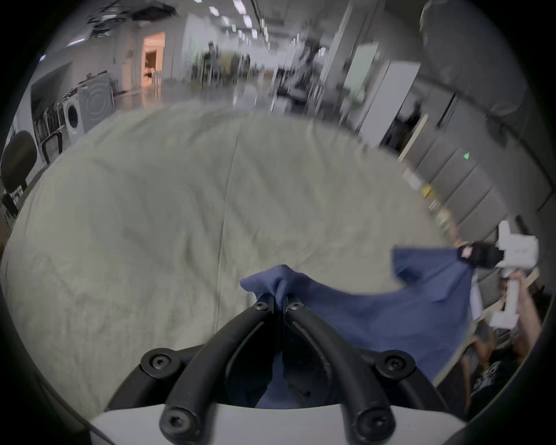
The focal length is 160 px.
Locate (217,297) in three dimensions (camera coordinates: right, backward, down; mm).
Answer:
(-83, -200, 101)

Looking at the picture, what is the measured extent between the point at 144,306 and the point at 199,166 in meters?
0.31

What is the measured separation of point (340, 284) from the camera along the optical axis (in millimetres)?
267

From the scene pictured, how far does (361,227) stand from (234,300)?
33.2cm

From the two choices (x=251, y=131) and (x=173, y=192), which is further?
(x=251, y=131)

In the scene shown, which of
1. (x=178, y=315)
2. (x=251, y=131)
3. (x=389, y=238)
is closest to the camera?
(x=178, y=315)

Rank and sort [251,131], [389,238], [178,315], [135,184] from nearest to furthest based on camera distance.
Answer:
[178,315] < [135,184] < [389,238] < [251,131]

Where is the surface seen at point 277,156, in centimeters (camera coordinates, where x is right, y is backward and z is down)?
(-0.3, -47.2, -20.3)

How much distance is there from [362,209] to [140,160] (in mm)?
614

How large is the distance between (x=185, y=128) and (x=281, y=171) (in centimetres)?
38.7

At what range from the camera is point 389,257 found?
344mm

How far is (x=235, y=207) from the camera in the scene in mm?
304

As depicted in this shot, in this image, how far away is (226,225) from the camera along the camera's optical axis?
27.4cm

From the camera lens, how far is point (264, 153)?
18.09 inches

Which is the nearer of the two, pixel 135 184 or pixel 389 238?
pixel 135 184

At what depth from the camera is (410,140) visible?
27.56 inches

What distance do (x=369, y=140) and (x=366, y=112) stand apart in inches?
27.18

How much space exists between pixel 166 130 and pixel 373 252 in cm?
72.8

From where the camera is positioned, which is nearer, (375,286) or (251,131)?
(375,286)

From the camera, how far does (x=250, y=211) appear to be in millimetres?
309

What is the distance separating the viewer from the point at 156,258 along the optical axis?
199mm

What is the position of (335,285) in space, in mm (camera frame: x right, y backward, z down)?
(99, -263, 109)
